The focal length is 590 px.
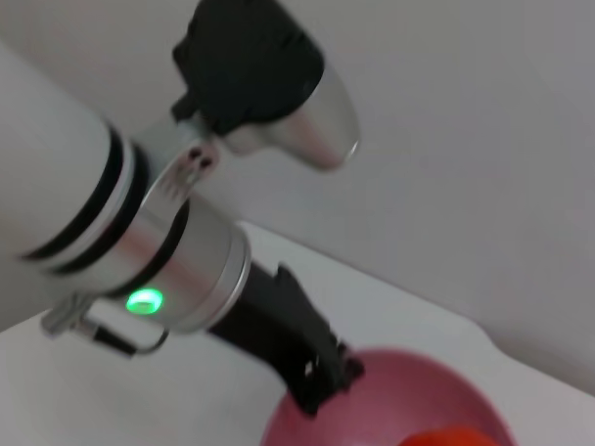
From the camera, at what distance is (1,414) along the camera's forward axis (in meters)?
0.542

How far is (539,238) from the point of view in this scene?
1.644 ft

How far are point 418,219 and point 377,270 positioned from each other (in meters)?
0.105

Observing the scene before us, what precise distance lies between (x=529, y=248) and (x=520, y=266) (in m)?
0.023

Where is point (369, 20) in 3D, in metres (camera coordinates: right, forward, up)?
(0.063, 0.524, 0.179)

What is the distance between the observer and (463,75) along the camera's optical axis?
484 mm

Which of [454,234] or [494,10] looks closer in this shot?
[494,10]

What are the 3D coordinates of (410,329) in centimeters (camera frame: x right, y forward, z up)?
(11.4, 59.7, -10.8)

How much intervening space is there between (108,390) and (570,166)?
44.4 cm

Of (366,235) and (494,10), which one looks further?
(366,235)

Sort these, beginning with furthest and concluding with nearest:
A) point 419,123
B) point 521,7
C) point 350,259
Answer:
1. point 350,259
2. point 419,123
3. point 521,7

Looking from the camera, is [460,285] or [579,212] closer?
[579,212]

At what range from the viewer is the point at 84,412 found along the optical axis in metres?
0.535

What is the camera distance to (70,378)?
575 millimetres

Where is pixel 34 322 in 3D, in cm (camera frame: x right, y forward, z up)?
(-28.9, 66.4, -10.9)

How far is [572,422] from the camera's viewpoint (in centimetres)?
48.3

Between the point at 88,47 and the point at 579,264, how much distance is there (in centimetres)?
69.0

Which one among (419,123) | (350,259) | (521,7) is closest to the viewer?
(521,7)

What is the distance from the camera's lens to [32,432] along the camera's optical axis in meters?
0.520

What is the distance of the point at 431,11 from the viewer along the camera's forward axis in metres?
0.478

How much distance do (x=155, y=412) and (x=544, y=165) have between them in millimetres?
389

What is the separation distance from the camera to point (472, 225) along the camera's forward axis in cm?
54.5

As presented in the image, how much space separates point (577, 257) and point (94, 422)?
0.433 meters
